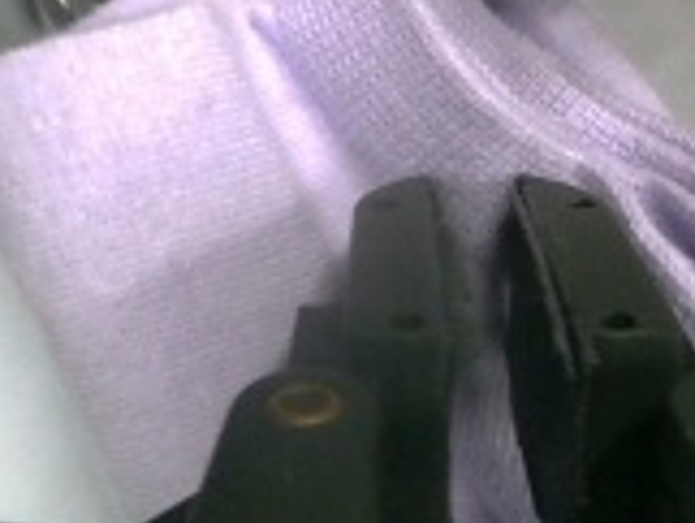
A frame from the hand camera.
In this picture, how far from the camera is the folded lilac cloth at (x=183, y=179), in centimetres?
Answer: From the lens, the folded lilac cloth at (x=183, y=179) is about 9.1 centimetres away.
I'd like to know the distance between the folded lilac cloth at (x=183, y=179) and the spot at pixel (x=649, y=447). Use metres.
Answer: distance from the folded lilac cloth at (x=183, y=179) to the spot at pixel (x=649, y=447) is roughly 0.049 metres
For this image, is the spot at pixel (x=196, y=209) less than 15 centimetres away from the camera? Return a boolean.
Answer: true
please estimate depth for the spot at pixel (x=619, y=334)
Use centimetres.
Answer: The depth of the spot at pixel (x=619, y=334) is 7.0 centimetres.
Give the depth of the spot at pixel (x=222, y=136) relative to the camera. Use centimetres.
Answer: The spot at pixel (x=222, y=136) appears at a camera distance of 9.2 centimetres.
